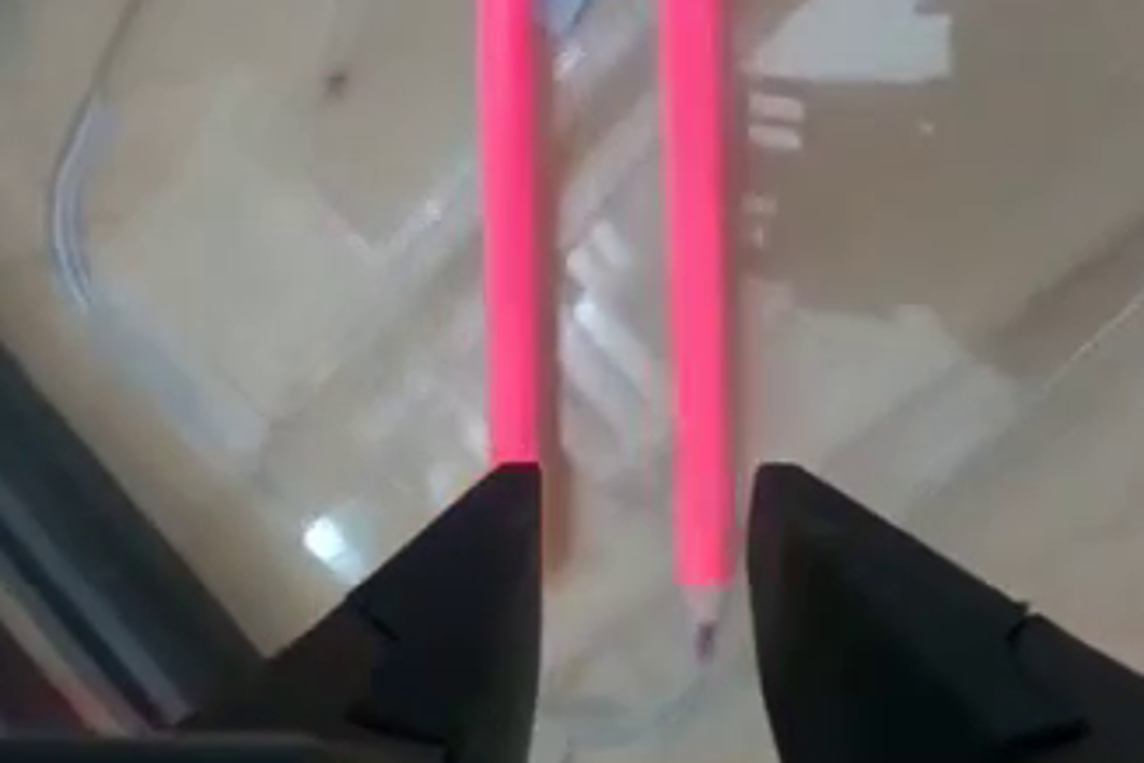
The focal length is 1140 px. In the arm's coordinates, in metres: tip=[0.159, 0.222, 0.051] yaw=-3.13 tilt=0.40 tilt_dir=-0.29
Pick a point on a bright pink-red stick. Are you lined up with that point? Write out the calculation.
Bright pink-red stick: pixel (704, 425)
Where the gripper would land: (786, 360)
Error right in the picture: about -0.012 m
Error up in the picture: about -0.012 m
Picture right, in the arm's axes = (cos(yaw), sin(yaw)) = (cos(-3.13), sin(-3.13)) = (-1.000, -0.012)
Picture up, in the arm's axes = (-sin(yaw), cos(yaw)) = (0.012, -1.000)
Move = error right * picture right + error up * picture up = -0.012 * (-1.000, -0.012) + (-0.012) * (0.012, -1.000) = (0.012, 0.012) m
Goal = tip + move = (0.159, 0.222) + (0.012, 0.012) = (0.171, 0.234) m
Distance to move = sqrt(0.012^2 + 0.012^2) = 0.017 m
Lined up (within 0.02 m)? 0.017 < 0.02, so yes
